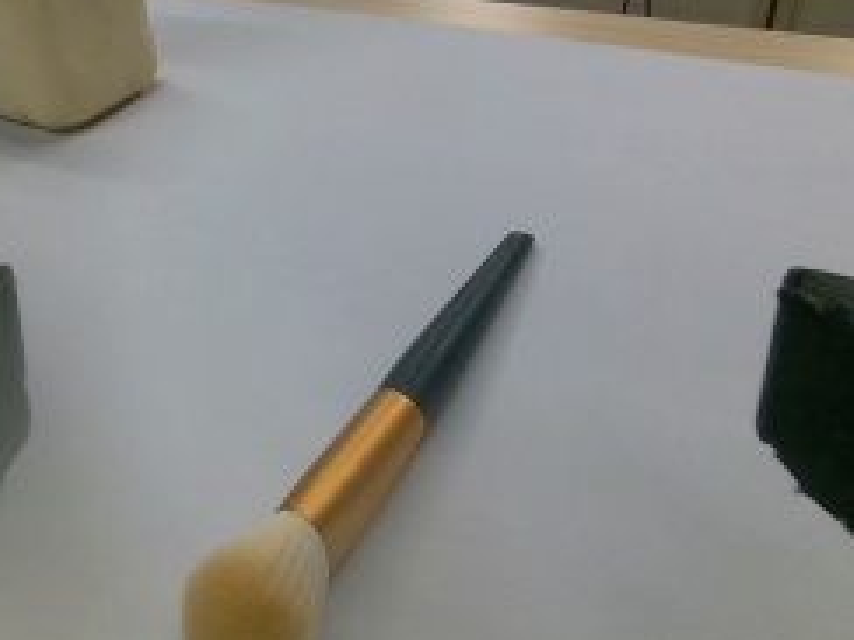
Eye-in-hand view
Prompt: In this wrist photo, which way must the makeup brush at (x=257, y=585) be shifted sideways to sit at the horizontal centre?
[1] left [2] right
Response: [2]

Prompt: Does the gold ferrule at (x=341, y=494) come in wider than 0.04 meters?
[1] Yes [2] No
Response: [2]

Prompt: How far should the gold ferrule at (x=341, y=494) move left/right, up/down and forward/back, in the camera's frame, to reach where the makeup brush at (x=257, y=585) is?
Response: Left by 0.017 meters, down by 0.010 meters and back by 0.024 meters.

